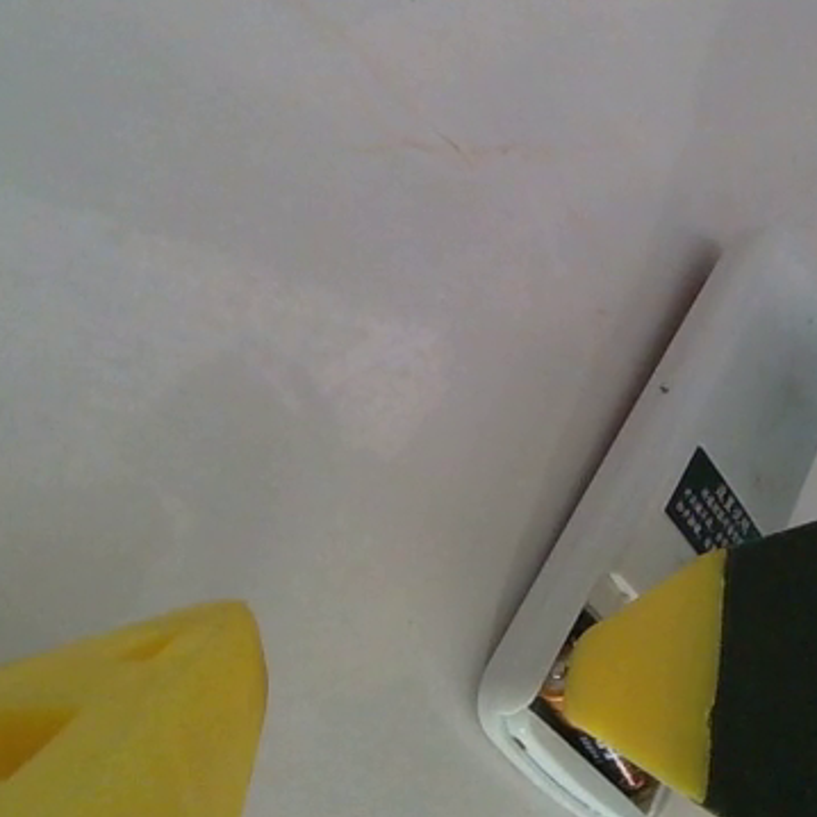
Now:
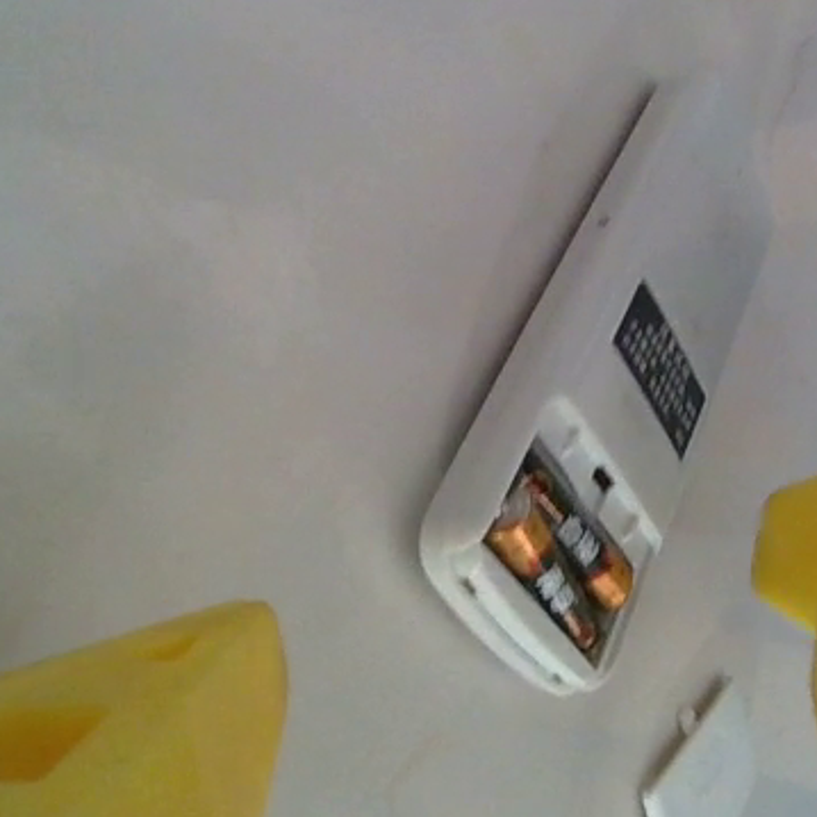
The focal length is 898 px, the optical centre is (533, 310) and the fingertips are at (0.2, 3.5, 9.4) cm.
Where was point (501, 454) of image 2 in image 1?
[553, 621]
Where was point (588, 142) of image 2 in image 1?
[651, 309]
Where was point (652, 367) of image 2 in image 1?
[707, 528]
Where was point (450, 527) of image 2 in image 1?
[503, 692]
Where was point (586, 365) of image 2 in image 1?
[636, 534]
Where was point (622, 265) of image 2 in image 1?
[678, 433]
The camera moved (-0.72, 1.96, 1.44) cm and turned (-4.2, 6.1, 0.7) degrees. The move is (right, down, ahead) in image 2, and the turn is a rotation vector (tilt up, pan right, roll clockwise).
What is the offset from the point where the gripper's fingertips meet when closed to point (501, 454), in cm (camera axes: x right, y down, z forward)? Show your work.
Match in image 1: (553, 621)
Lens distortion: small
Corrected for the turn = (553, 621) rotated by (4.2, -6.1, -0.7) degrees = (461, 550)
Parallax in y = 550 - 454 = 96 px
Pixels from centre = 550 - 310 = 240 px
Depth = (focal length * move down - pixels from centre * move ahead) / parallax = (898 * 1.96 - 240 * 1.44) / 96 = (1760.08 - 345.6) / 96 = 1414.48 / 96 = 14.7 cm
Right of the camera = (x - centre x) * depth / focal length = (501 - 533) * 14.7 / 898 = -0.5 cm
Down from the camera = (y - centre y) * depth / focal length = (454 - 310) * 14.7 / 898 = 2.4 cm
From the fingertips = (right, down, depth) - fingertips = (-0.5, 2.4, 14.7) - (0.2, 3.5, 9.4) = (-0.7, -1.1, 5.3) cm
Between the fingers? no
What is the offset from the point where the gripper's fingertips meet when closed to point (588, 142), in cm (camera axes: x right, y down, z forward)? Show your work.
Match in image 1: (651, 309)
Lens distortion: small
Corrected for the turn = (651, 309) rotated by (4.2, -6.1, -0.7) degrees = (554, 242)
Parallax in y = 242 - 142 = 100 px
Pixels from centre = 242 - 310 = -68 px
Depth = (focal length * move down - pixels from centre * move ahead) / parallax = (898 * 1.96 - (-68) * 1.44) / 100 = (1760.08 - (-97.92)) / 100 = 1858 / 100 = 18.6 cm
Right of the camera = (x - centre x) * depth / focal length = (588 - 533) * 18.6 / 898 = 1.1 cm
Down from the camera = (y - centre y) * depth / focal length = (142 - 310) * 18.6 / 898 = -3.5 cm
From the fingertips = (right, down, depth) - fingertips = (1.1, -3.5, 18.6) - (0.2, 3.5, 9.4) = (0.9, -7.0, 9.2) cm
Between the fingers? no
